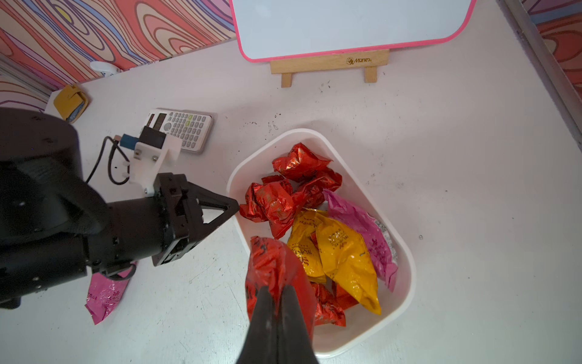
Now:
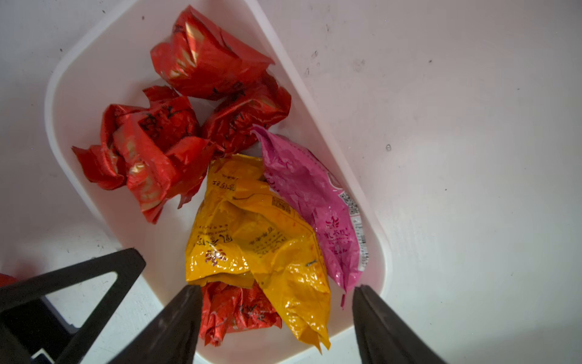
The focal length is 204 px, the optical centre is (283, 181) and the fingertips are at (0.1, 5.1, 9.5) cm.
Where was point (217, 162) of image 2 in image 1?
[300, 212]
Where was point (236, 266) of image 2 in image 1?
[314, 270]
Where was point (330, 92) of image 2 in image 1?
[381, 196]
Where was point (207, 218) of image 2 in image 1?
[298, 238]
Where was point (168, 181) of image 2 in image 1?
[291, 208]
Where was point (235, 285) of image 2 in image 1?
[315, 282]
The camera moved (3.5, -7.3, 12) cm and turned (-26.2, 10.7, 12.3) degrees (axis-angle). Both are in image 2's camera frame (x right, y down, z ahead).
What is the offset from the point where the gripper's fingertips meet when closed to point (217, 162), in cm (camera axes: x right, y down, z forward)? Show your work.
Same point in image 1: (300, 212)
Lens distortion: small
Corrected for the turn = (300, 212) rotated by (26.2, -10.7, -12.3) degrees = (257, 117)
Shift in y = 117 − 162 = -45 px
Pixels from centre = 117 − 181 = -64 px
Depth = (focal length × move down − pixels from centre × move ahead) / shift = (204 × (-7.3) − (-64) × 12) / (-45) = (-1489.2 − (-768)) / (-45) = -721.2 / (-45) = 16.0 cm
Right of the camera = (x − centre x) × depth / focal length = (217 − 283) × 16.0 / 204 = -5.2 cm
Down from the camera = (y − centre y) × depth / focal length = (162 − 181) × 16.0 / 204 = -1.5 cm
From the fingertips = (right, down, depth) − fingertips = (-5.2, -1.5, 16.0) − (0.1, 5.1, 9.5) = (-5.3, -6.6, 6.5) cm
Between the fingers? no
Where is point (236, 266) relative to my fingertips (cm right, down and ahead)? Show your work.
Same point in image 1: (314, 270)
Lens distortion: small
Corrected for the turn = (314, 270) rotated by (26.2, -10.7, -12.3) degrees = (281, 168)
Shift in y = 168 − 266 = -98 px
Pixels from centre = 168 − 181 = -13 px
Depth = (focal length × move down − pixels from centre × move ahead) / shift = (204 × (-7.3) − (-13) × 12) / (-98) = (-1489.2 − (-156)) / (-98) = -1333.2 / (-98) = 13.6 cm
Right of the camera ≈ -3.1 cm
Down from the camera ≈ 5.3 cm
From the fingertips = (right, down, depth) − fingertips = (-3.1, 5.3, 13.6) − (0.1, 5.1, 9.5) = (-3.2, 0.2, 4.1) cm
Between the fingers? no
